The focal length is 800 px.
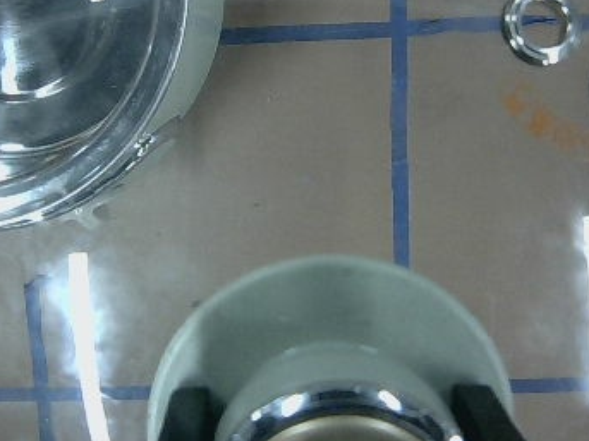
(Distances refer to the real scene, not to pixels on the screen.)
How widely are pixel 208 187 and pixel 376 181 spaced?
108 mm

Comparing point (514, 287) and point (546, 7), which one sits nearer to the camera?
point (546, 7)

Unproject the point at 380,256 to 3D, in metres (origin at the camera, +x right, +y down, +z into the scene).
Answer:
(0.055, 0.023, 0.522)

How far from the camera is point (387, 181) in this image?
509mm

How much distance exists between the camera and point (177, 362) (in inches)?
6.34

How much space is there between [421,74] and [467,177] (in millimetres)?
72

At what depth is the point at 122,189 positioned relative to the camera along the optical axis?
0.512 meters

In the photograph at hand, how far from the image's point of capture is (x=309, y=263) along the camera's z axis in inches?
6.21

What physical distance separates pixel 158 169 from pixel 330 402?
15.36 inches

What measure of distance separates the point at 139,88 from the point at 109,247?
17.4cm

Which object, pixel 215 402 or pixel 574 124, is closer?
pixel 215 402

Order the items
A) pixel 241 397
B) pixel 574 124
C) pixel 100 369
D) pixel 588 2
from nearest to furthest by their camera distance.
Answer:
pixel 241 397
pixel 588 2
pixel 574 124
pixel 100 369

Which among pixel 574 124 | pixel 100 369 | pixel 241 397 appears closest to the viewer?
pixel 241 397

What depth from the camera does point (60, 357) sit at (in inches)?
21.37

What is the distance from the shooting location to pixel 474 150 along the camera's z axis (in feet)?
1.647

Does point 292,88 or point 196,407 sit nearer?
point 196,407

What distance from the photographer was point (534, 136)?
1.637 feet

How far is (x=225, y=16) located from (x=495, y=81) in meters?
0.171

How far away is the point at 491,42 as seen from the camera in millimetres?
483

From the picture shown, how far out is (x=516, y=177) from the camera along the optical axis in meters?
0.506

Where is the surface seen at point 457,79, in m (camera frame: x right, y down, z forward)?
(0.101, -0.087, 0.490)

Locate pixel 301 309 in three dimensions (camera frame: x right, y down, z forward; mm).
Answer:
(1, 17, 155)

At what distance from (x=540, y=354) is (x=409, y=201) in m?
0.134
